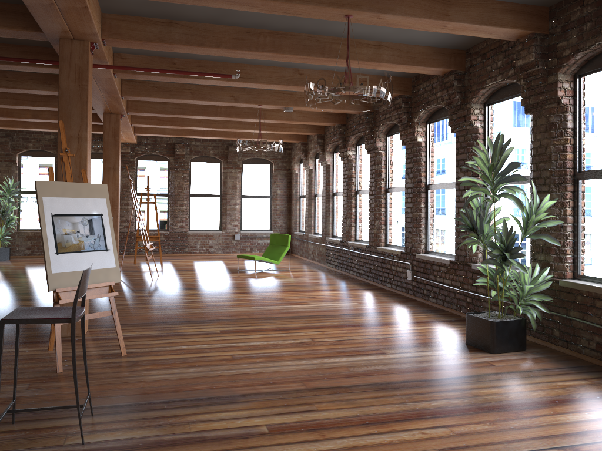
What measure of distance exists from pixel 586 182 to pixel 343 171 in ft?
21.1

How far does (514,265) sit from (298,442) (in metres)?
2.89

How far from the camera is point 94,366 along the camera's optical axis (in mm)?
4394

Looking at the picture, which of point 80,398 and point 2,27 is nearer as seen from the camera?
point 80,398

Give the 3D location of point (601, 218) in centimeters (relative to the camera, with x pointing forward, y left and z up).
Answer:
(481, -277, -15)

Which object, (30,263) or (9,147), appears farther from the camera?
(9,147)

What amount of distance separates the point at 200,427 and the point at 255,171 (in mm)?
12479

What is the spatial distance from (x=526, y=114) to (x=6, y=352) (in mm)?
5678

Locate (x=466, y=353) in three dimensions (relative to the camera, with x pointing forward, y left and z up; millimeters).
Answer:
(4917, -1562, -1434)

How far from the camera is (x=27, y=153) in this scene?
45.3 ft

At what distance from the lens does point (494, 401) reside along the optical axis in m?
3.67

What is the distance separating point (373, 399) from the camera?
3.70 meters

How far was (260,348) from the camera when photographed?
500 centimetres

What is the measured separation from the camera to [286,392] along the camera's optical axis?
12.5 feet

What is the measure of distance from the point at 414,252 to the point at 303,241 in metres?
6.31

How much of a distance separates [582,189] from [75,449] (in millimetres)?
4746

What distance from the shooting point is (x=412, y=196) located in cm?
803

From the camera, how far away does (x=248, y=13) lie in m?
5.44

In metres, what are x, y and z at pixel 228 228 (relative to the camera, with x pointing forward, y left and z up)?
(15.02, 2.09, -0.77)

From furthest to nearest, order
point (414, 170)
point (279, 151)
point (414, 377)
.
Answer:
point (279, 151), point (414, 170), point (414, 377)

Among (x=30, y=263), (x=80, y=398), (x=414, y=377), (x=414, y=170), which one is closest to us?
(x=80, y=398)

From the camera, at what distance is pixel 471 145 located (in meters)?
6.58
